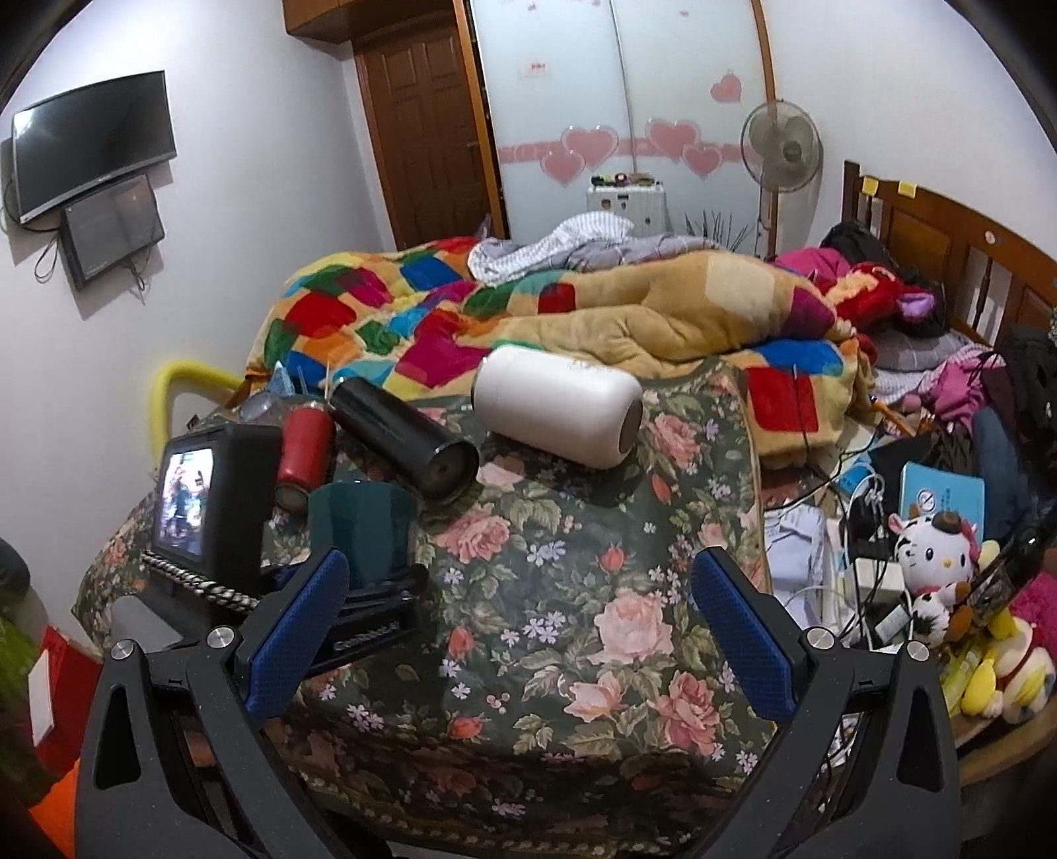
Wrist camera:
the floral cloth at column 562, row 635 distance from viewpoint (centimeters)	24.9
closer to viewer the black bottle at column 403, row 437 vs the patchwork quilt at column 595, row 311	black bottle
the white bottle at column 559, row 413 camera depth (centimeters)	31.5
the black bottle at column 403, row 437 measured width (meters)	0.054
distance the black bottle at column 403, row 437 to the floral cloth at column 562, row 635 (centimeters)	19.9
